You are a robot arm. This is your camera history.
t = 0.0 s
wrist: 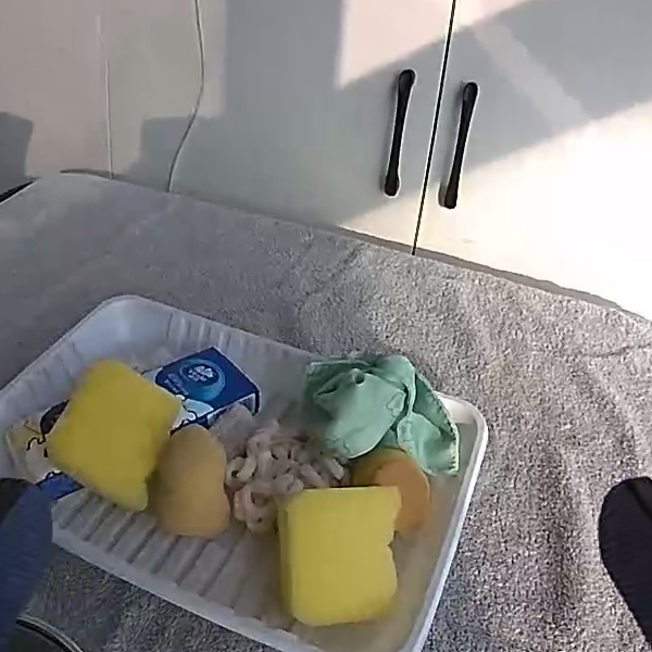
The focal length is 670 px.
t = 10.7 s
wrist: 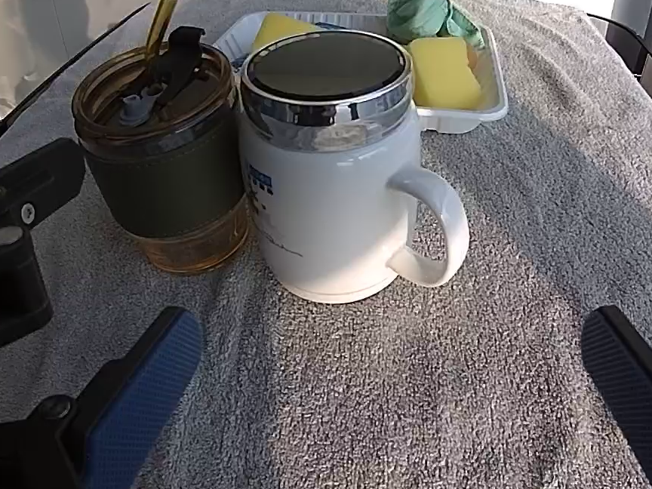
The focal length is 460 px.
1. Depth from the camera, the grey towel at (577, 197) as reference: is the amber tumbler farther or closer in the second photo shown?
closer
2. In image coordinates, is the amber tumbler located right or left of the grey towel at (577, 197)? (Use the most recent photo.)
left
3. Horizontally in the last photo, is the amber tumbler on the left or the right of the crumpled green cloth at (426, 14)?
left
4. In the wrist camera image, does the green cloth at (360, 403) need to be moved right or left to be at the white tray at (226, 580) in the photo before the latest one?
left
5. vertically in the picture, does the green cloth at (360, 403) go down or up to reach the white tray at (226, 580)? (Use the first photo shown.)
down
